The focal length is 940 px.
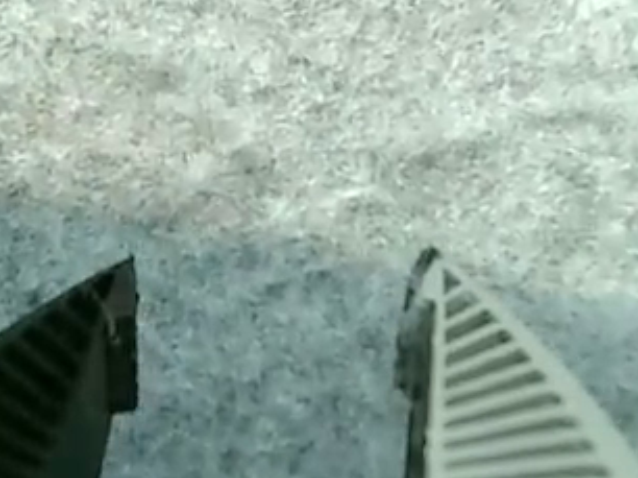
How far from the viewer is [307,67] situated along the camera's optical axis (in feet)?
0.449

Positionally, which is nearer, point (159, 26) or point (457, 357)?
point (457, 357)

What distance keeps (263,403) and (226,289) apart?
0.017 meters

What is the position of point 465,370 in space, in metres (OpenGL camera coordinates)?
(0.016, -0.014, -0.108)

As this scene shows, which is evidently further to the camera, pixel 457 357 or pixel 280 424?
pixel 280 424

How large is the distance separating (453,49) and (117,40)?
0.049 m

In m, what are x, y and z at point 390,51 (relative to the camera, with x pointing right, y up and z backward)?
(0.011, 0.027, -0.138)

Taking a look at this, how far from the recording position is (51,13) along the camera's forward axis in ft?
0.436

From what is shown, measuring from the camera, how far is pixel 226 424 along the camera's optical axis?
137 mm

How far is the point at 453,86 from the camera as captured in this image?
0.139m

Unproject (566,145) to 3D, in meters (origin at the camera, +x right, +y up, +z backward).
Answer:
(0.035, 0.014, -0.141)

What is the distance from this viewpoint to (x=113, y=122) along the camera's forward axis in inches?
5.27

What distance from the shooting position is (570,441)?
0.320ft

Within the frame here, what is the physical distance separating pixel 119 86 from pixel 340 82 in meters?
0.032

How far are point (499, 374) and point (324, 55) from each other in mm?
54

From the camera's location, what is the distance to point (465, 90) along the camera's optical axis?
0.458 ft

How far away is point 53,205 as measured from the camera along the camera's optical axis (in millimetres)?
133

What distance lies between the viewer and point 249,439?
0.137 m

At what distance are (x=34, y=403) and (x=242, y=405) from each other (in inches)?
1.75

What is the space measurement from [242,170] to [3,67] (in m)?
0.038
